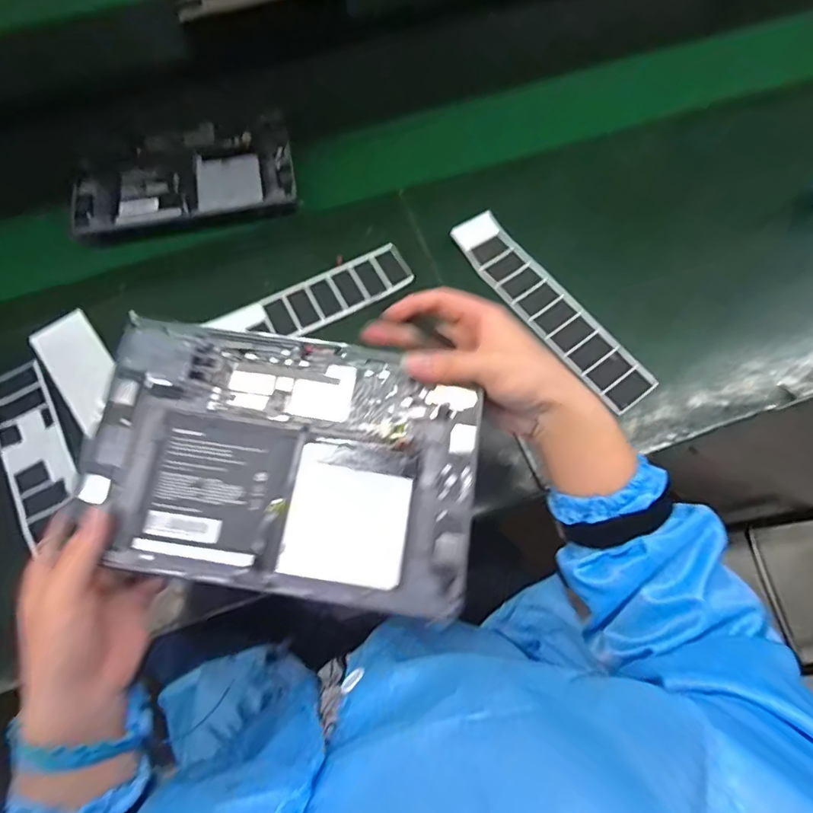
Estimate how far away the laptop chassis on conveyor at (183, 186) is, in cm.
63.6
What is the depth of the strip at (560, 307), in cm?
57.0
